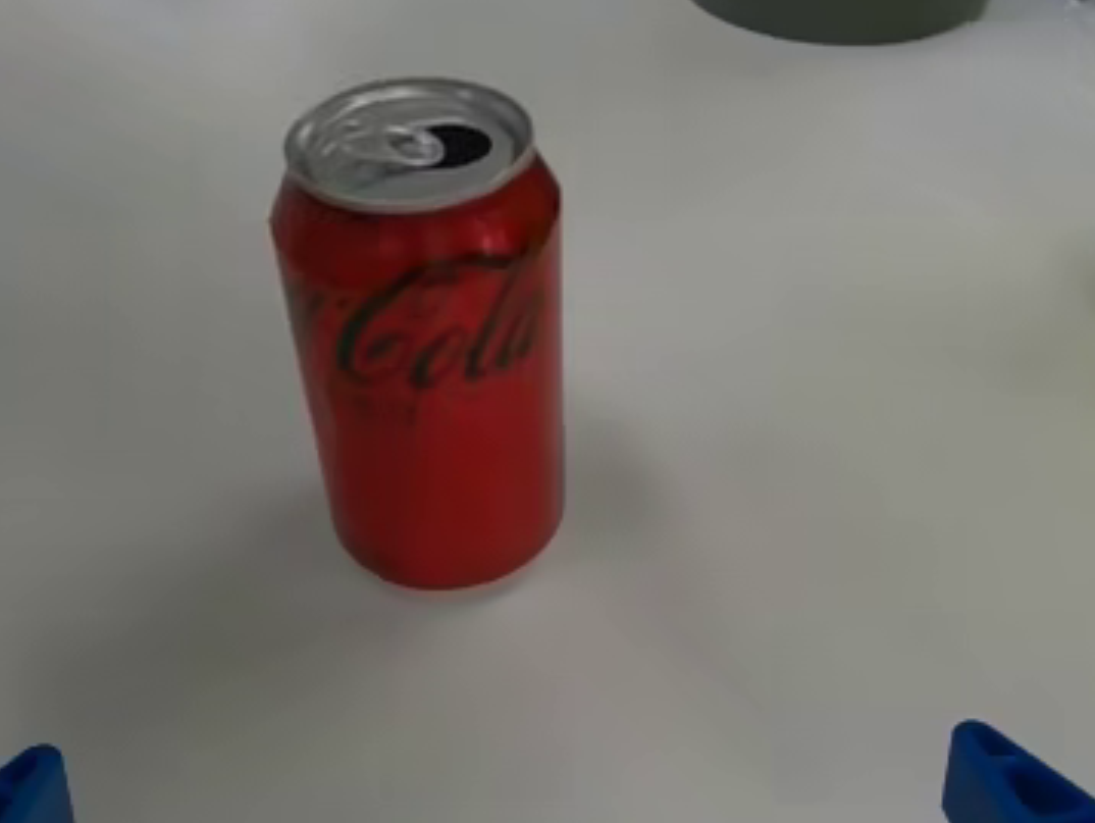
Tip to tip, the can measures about 13.0 centimetres.
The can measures 6.3 centimetres across.
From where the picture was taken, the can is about 26.0 centimetres away.
